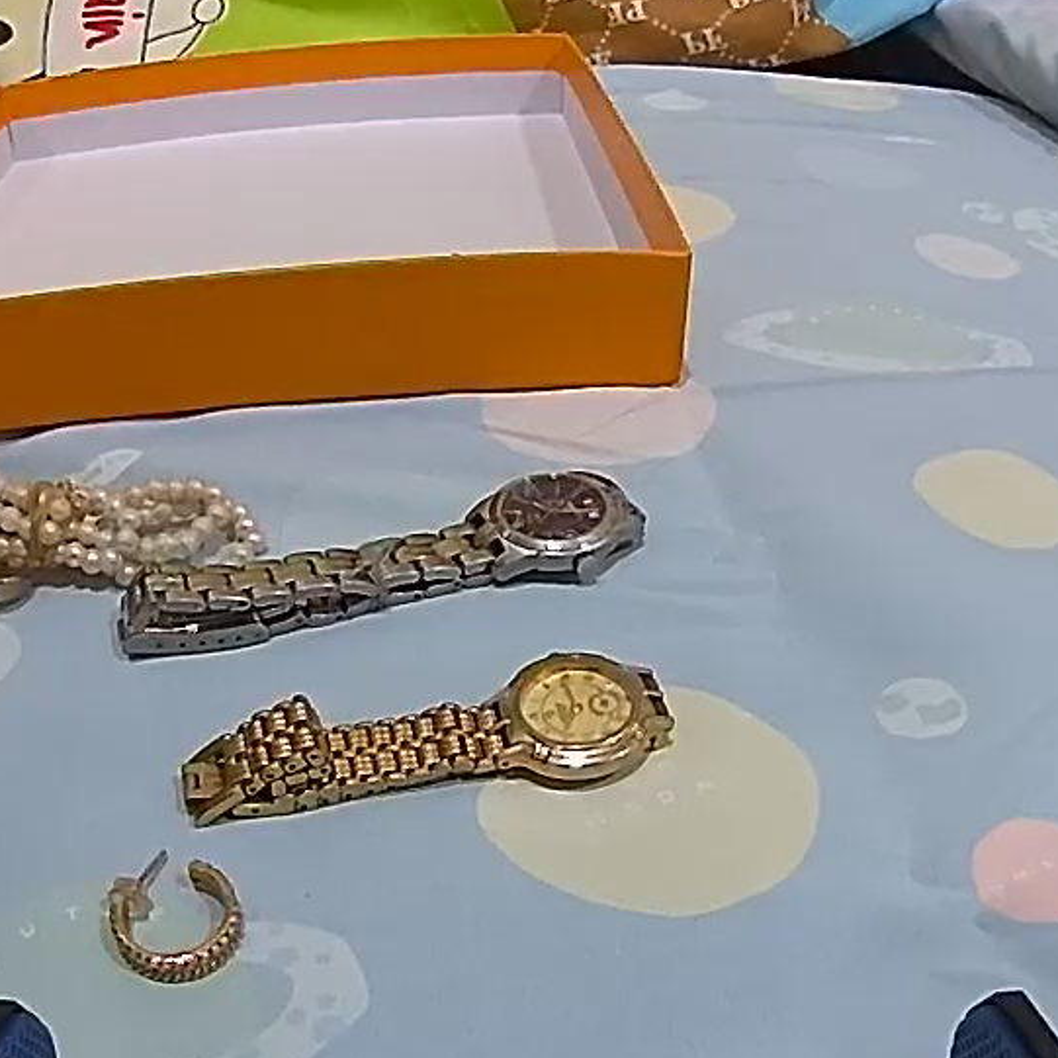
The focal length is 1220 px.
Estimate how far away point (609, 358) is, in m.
0.253
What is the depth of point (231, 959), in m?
0.157
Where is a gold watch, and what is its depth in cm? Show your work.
Location: (435, 734)
Edges: (188, 759), (670, 711)
Span in pixels = sqrt((670 - 188)**2 + (759 - 711)**2) = 484 px
Real span ~ 7.3 cm
Depth = focal length * real span / span in pixels = 1220 * 7.3 / 484 = 18.4 cm
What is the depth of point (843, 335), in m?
0.278
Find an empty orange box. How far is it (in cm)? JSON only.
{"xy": [229, 339], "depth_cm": 24.5}
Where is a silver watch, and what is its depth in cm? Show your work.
Location: (386, 558)
Edges: (121, 613), (639, 513)
Span in pixels = sqrt((639 - 121)**2 + (613 - 513)**2) = 528 px
Real span ~ 9.2 cm
Depth = focal length * real span / span in pixels = 1220 * 9.2 / 528 = 21.3 cm
